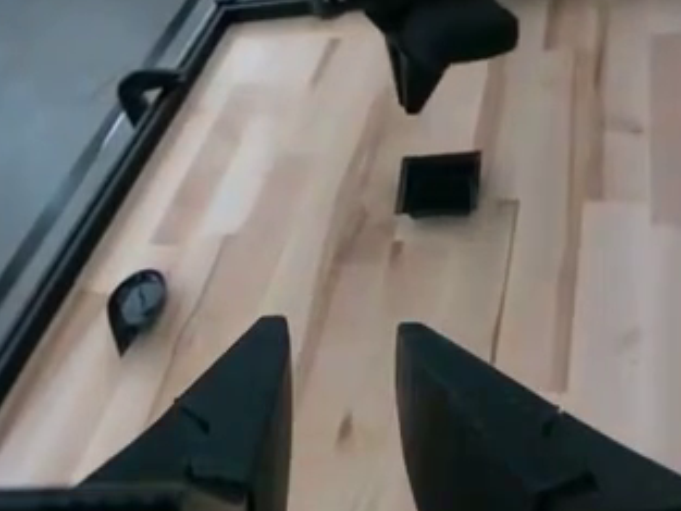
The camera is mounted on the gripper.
The surface at (360, 212) appears at a camera distance of 56.7 cm.
Between the surface at (460, 388) and the surface at (29, 229), the one closer to the camera is the surface at (460, 388).
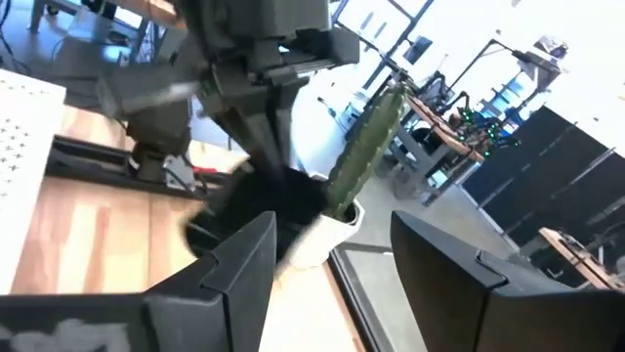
The surface at (501, 110) appears at a camera distance of 439.3 cm.
Between the surface at (263, 104) and the surface at (393, 277), the one closer to the camera is the surface at (263, 104).
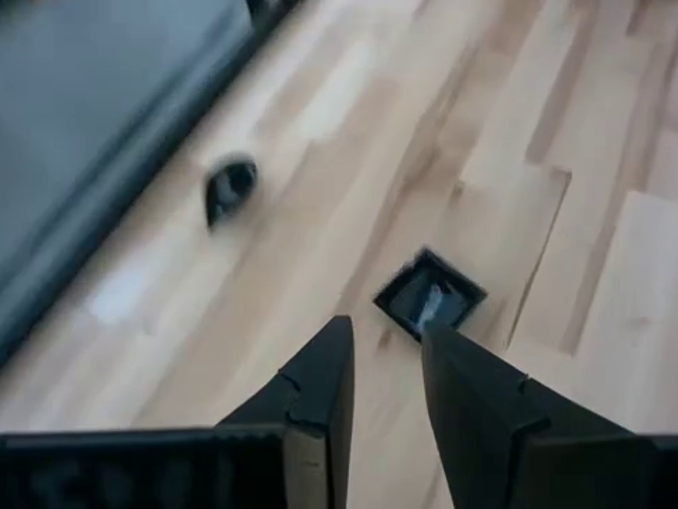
The surface at (510, 413) appears at a camera distance of 6.3 cm.
Between the surface at (27, 181) and the surface at (144, 323), the one closer to the camera is the surface at (144, 323).
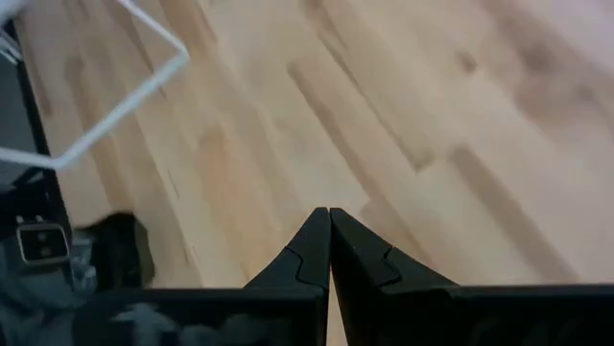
The surface at (551, 50) appears at a camera distance of 23.1 cm.
Between the surface at (553, 114) and the surface at (164, 90), the one closer to the camera is the surface at (553, 114).
